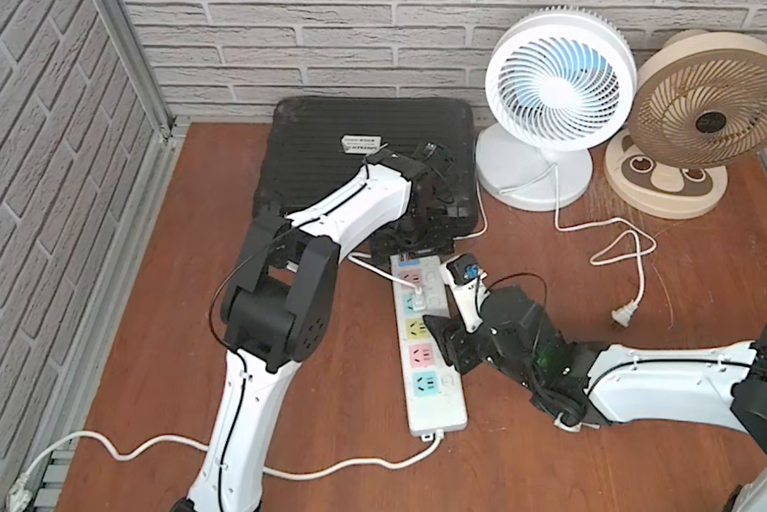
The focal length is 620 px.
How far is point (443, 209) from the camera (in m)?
1.009
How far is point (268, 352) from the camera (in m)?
0.600
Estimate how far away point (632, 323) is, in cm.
95.0
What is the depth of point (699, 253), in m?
1.052
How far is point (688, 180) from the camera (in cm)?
111.5
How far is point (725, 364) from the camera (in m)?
0.523
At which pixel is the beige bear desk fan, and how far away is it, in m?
(706, 104), 0.920 m
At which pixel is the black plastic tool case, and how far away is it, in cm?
(312, 142), 108.8 cm
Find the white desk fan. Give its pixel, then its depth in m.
(557, 95), 0.937 m
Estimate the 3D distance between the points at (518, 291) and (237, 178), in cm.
64.6
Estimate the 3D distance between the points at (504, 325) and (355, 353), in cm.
34.4
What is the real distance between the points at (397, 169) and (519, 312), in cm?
22.4
